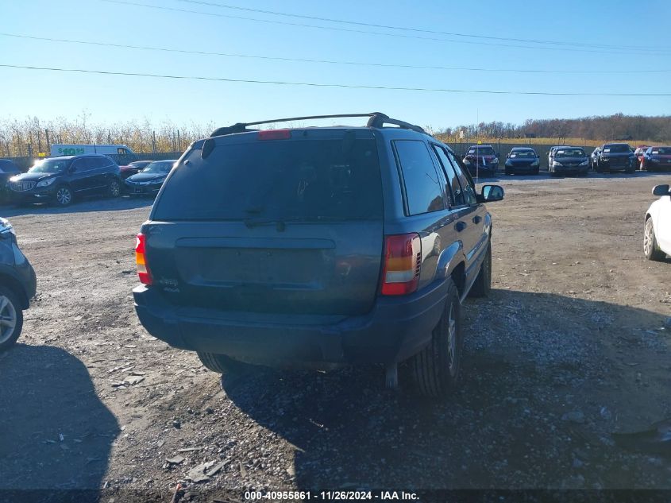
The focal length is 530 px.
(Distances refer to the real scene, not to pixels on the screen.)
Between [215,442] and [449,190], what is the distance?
263 centimetres

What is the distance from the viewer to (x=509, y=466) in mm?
2949

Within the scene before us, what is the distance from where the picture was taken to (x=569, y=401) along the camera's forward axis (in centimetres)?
365

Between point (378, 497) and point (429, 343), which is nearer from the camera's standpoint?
point (378, 497)

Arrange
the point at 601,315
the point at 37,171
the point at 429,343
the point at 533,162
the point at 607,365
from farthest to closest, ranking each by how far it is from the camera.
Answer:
the point at 533,162
the point at 37,171
the point at 601,315
the point at 607,365
the point at 429,343

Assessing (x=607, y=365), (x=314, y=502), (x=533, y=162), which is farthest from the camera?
(x=533, y=162)

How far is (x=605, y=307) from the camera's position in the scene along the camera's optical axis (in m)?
5.82

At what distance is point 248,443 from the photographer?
3.32m

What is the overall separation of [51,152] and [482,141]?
108 feet

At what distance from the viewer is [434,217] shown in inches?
138

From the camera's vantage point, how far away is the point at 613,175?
30.5m

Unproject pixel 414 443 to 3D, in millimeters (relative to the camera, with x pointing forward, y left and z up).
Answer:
(3219, -485, -1169)

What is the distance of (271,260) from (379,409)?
4.43 feet

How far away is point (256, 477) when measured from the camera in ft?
9.76

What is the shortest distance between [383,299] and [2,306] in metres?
3.91

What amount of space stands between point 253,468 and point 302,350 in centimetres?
77

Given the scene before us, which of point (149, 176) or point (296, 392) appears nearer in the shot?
point (296, 392)

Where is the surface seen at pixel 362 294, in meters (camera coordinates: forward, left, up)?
(2.94, -0.15, -0.24)

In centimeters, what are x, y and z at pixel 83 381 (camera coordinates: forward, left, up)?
(431, 206, -106)

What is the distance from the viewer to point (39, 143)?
33.3 meters

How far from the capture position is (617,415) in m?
3.47

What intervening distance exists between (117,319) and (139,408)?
224 centimetres

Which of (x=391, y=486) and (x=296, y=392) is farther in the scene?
(x=296, y=392)
